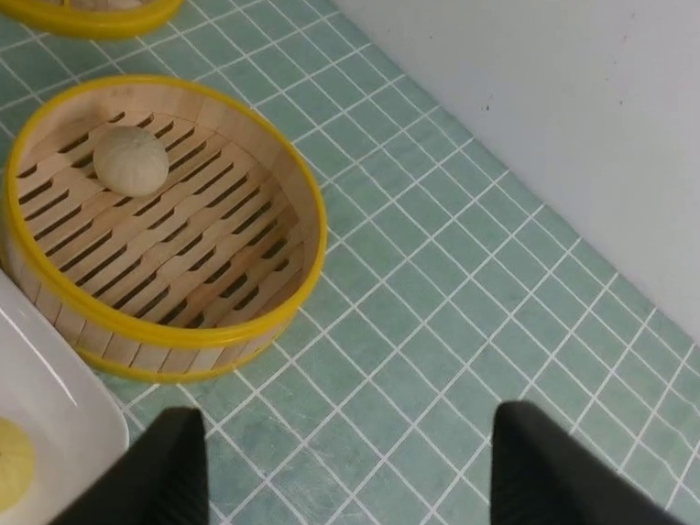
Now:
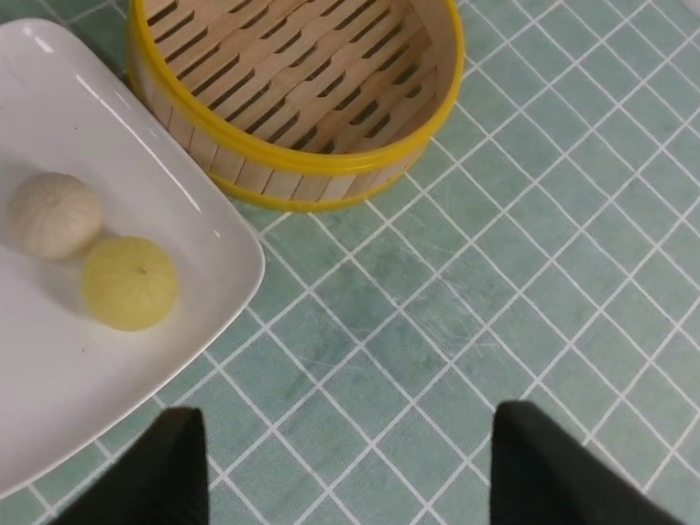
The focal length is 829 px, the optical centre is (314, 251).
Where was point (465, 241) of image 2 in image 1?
[332, 409]
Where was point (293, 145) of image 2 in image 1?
[162, 319]
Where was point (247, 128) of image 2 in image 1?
[115, 304]
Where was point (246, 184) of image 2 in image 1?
[114, 358]
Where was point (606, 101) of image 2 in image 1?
[459, 273]
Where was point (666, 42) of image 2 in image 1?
[511, 220]
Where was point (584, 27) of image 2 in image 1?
[437, 205]
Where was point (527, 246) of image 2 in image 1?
[390, 412]
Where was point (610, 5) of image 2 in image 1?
[460, 186]
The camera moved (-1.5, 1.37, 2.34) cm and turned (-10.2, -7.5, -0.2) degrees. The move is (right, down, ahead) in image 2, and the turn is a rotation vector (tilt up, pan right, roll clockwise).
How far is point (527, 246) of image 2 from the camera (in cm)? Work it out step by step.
In image 1: (390, 412)
Lens distortion: small
Without the rotation = (390, 412) rotated by (10.2, 7.5, 0.2) degrees = (499, 264)
Parallax in x = 499 - 527 = -28 px
Pixels from centre = 499 - 314 = 185 px
Depth = (focal length * move right - pixels from centre * move ahead) / parallax = (829 * (-1.5) - 185 * 2.34) / (-28) = (-1243.5 - 432.9) / (-28) = -1676.4 / (-28) = 59.9 cm
